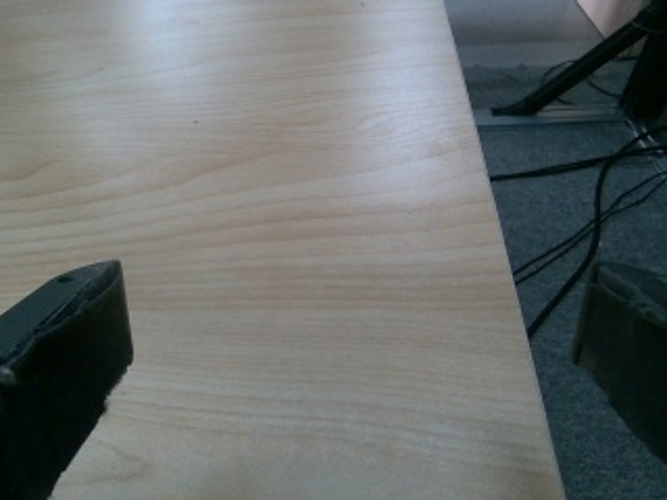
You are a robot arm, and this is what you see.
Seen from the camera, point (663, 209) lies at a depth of 107.0 centimeters.
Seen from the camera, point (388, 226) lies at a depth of 16.6 centimeters.
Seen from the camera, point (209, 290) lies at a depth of 15.3 centimeters.
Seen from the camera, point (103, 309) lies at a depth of 7.7 centimeters.
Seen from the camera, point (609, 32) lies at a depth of 158.5 centimeters.
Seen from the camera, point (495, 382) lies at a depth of 12.4 centimeters.
